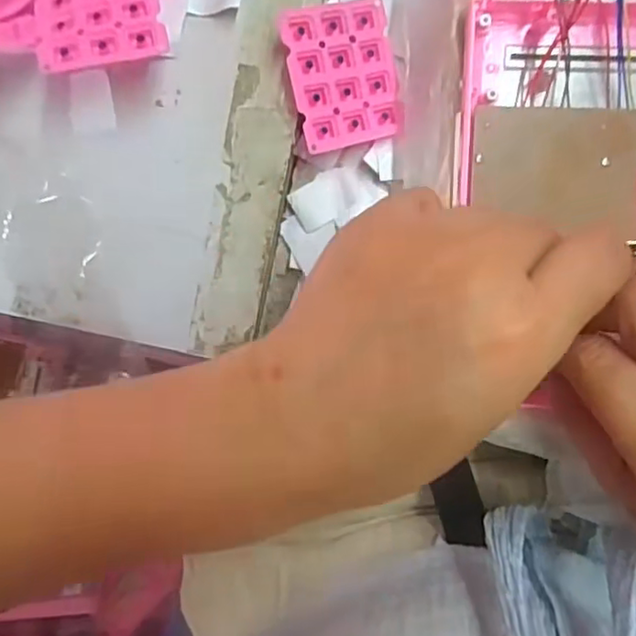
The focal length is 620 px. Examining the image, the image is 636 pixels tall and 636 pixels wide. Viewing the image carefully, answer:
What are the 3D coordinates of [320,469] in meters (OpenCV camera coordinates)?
(0.001, 0.044, 0.180)

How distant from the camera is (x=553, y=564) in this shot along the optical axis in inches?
11.53

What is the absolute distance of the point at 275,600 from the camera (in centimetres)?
34.7

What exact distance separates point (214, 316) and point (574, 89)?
184 mm

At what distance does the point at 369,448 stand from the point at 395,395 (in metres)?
0.018

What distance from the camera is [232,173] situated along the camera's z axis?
0.907 feet

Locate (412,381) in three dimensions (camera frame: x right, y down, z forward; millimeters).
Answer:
(26, 17, 170)

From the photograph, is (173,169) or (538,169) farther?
(173,169)

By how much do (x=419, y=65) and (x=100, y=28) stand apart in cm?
13.1

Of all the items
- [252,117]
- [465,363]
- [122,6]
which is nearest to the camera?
[465,363]

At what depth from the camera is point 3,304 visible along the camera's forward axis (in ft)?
0.945

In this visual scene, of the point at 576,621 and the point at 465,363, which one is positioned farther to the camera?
the point at 576,621

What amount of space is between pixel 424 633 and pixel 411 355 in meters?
0.123

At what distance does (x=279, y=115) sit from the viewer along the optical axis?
272 mm

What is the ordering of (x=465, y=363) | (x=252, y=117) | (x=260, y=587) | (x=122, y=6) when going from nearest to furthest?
(x=465, y=363) → (x=122, y=6) → (x=252, y=117) → (x=260, y=587)

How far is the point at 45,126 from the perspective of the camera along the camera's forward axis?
0.916 feet

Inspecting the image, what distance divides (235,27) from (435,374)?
0.620 ft

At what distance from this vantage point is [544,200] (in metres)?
0.247

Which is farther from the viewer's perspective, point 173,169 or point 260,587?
point 260,587

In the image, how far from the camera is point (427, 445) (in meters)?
0.176

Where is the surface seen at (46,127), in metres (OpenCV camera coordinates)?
(-0.124, -0.087, 0.279)

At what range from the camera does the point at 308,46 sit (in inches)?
10.19

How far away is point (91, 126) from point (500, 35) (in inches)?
7.17
